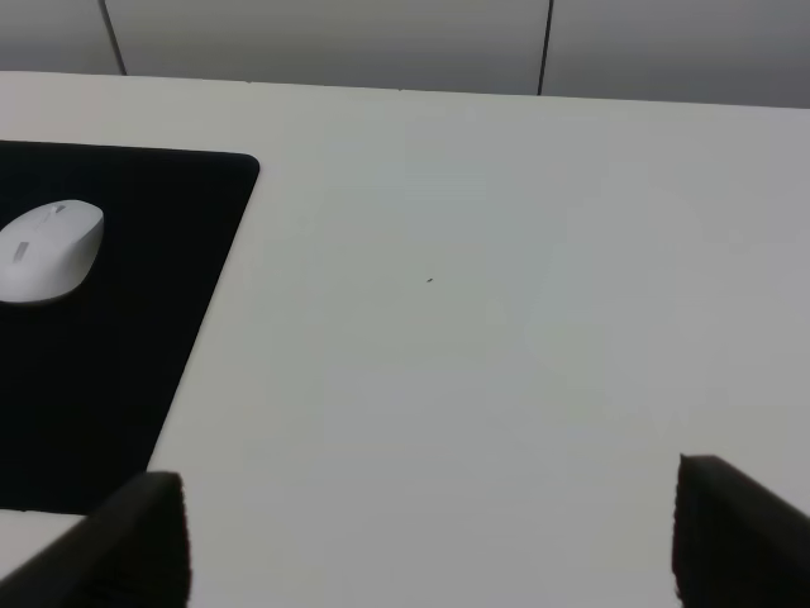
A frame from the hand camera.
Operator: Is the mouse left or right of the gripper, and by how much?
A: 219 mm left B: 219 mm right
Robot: A: 219 mm left
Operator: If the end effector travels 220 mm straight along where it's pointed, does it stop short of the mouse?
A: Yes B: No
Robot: A: Yes
